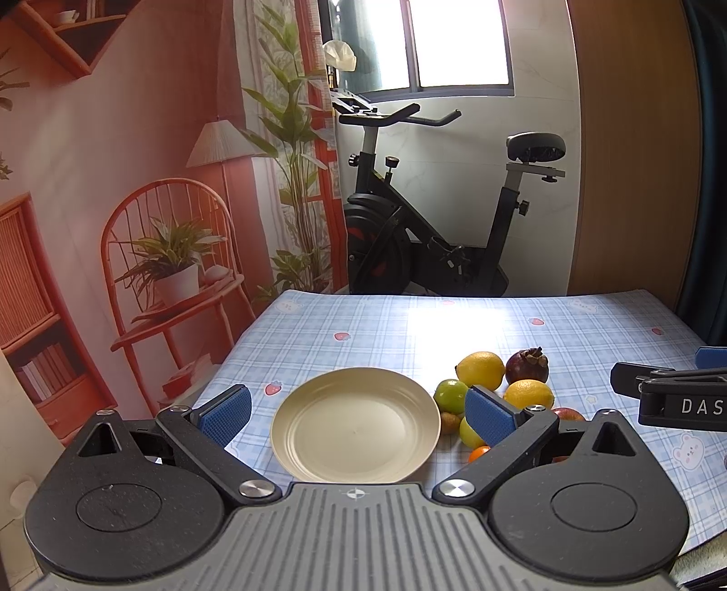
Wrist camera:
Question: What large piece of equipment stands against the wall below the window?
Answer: It is a black exercise bike.

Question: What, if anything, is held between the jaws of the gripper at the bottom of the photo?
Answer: The gripper isn't holding anything; its jaws are open.

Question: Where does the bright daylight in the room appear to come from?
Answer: The window at the top

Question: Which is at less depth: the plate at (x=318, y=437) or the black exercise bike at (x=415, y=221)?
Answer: plate

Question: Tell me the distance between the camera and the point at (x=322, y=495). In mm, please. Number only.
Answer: 59

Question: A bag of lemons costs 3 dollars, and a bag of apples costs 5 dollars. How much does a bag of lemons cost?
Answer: A bag of lemons costs 3 dollars.

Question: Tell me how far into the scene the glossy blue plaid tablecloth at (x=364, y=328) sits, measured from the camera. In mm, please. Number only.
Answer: 610

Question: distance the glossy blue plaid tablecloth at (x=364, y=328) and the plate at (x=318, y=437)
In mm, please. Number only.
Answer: 259

